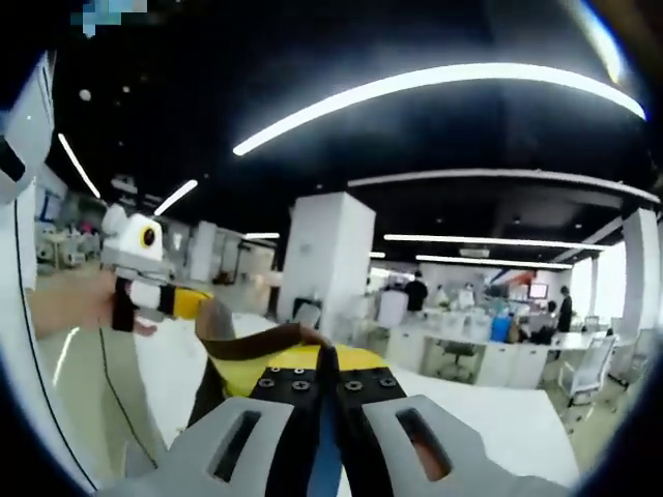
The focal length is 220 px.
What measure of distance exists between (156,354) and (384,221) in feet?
15.109

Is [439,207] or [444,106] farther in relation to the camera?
[439,207]

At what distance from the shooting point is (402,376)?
3.318ft

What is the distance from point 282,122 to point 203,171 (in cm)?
254.2

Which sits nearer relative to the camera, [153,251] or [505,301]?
[153,251]

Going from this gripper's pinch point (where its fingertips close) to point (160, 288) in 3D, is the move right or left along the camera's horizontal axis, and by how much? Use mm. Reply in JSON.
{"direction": "left", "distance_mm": 169}

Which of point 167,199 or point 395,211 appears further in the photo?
point 167,199

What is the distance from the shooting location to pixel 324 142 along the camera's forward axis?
2.516 metres

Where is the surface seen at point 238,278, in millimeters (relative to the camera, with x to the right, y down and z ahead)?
(-2974, 957, 6916)

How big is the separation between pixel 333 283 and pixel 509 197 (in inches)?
121.74

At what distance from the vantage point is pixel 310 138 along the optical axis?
2.475 m

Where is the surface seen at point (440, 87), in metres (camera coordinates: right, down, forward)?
(0.998, -1.432, 1.357)

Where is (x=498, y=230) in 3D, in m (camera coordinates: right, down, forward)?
(3.670, -0.409, 3.672)

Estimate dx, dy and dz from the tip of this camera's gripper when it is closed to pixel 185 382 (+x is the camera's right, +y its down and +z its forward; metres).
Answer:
(-0.538, 0.440, 0.452)

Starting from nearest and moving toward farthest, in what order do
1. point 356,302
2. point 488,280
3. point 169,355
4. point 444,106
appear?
point 169,355 → point 444,106 → point 356,302 → point 488,280

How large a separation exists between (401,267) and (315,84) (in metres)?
6.610

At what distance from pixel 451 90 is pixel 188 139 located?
11.481 ft

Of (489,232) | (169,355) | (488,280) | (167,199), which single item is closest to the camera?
(169,355)

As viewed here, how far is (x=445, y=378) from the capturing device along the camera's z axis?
2.483 m

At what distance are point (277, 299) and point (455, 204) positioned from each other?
3478 mm

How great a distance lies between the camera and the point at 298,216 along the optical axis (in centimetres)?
381.9

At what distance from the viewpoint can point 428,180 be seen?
2770 mm

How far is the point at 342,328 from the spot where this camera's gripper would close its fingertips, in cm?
336.0

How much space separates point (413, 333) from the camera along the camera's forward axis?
2.270m

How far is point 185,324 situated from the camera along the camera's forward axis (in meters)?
1.183

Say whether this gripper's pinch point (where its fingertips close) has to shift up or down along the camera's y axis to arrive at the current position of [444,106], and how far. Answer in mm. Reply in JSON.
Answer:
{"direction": "up", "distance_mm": 1419}

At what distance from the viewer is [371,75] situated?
4.762 feet
